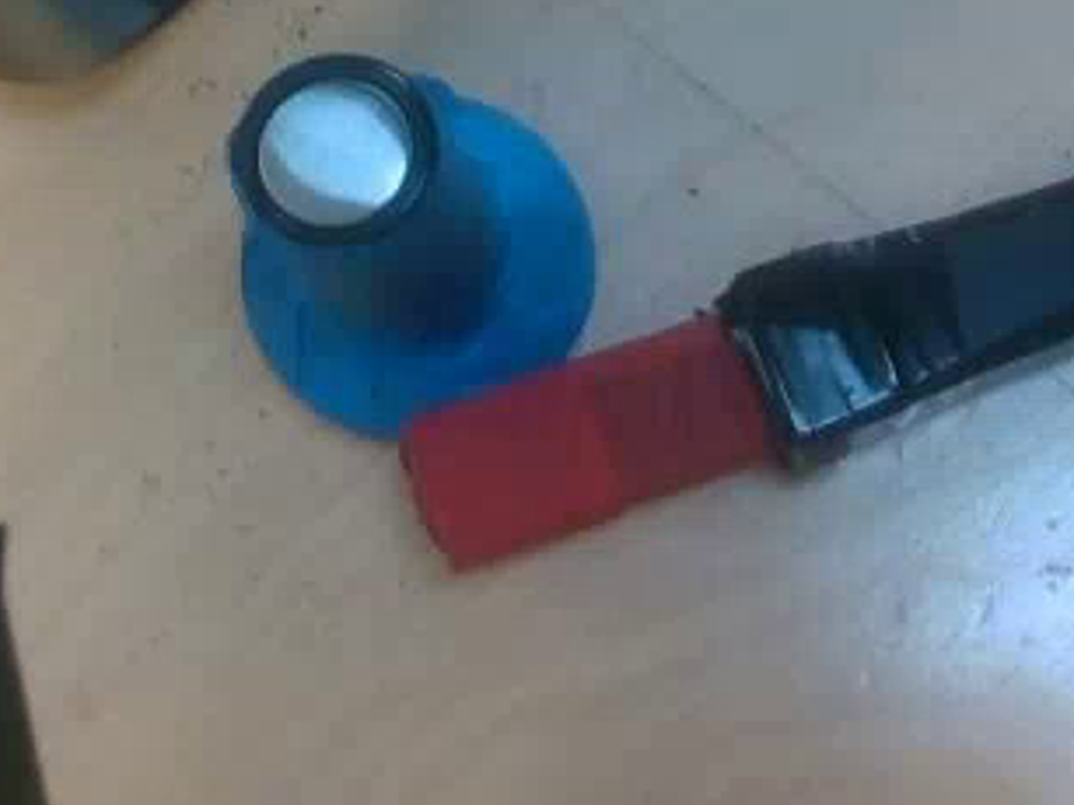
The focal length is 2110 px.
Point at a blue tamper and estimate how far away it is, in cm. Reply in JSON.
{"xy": [404, 229], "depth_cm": 24.8}
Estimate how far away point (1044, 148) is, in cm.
31.6
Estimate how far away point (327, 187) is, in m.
0.25
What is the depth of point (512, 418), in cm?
27.9
